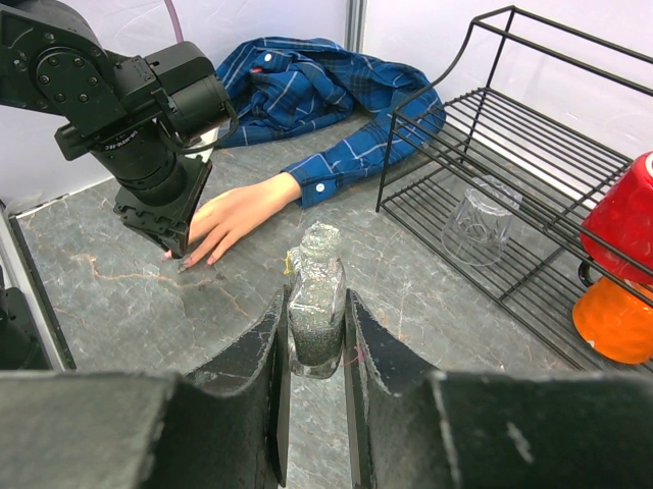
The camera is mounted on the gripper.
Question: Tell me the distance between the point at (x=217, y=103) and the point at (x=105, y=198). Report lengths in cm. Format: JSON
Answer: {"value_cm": 37.7}

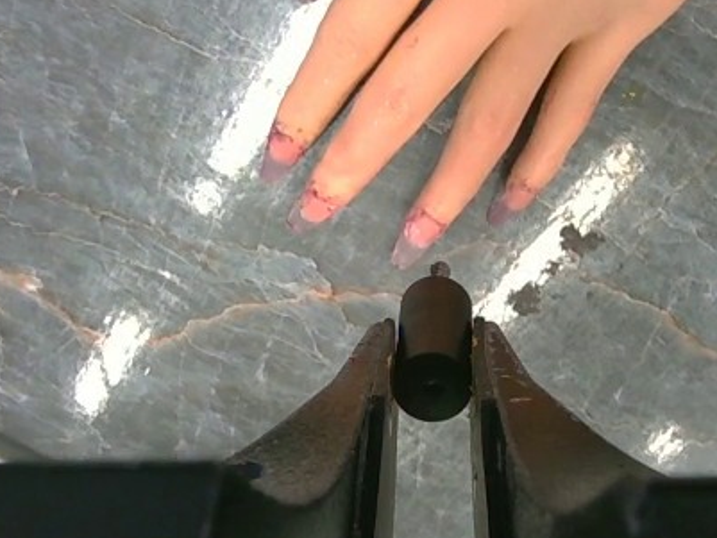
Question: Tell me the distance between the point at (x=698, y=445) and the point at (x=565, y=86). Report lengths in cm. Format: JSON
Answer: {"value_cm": 14.3}

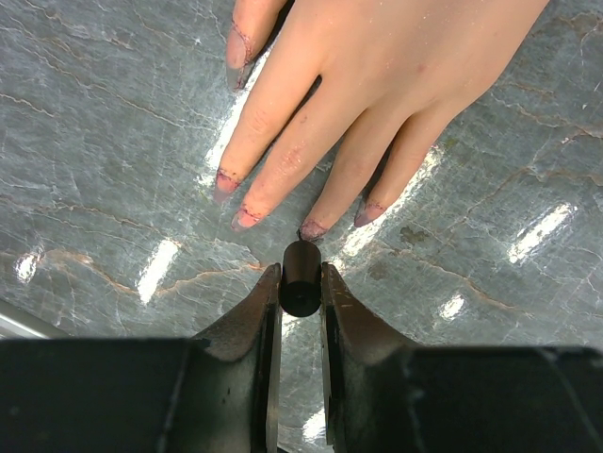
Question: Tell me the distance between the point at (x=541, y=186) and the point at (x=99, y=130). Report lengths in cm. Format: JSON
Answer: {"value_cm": 20.4}

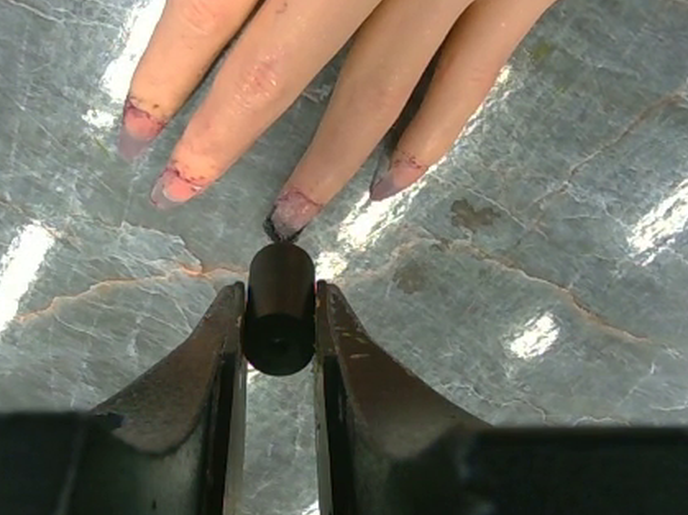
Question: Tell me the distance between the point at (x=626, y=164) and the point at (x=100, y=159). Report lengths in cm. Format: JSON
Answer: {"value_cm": 14.1}

